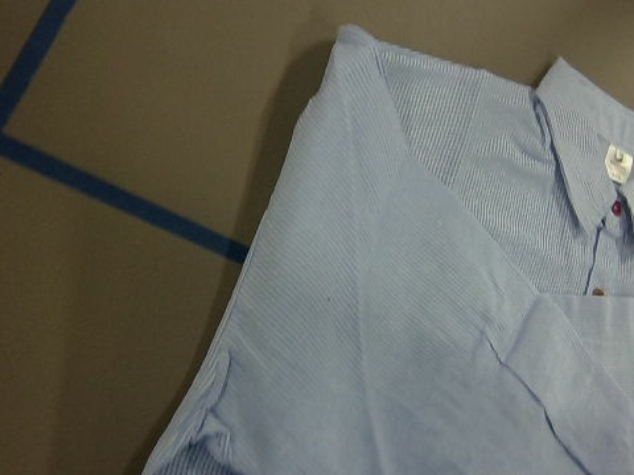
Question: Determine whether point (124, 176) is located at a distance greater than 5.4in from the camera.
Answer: yes

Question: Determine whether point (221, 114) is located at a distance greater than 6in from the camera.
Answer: yes

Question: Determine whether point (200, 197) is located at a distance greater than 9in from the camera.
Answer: yes

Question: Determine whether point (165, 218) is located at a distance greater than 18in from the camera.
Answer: no

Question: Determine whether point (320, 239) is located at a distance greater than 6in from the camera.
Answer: yes

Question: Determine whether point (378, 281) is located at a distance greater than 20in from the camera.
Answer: no

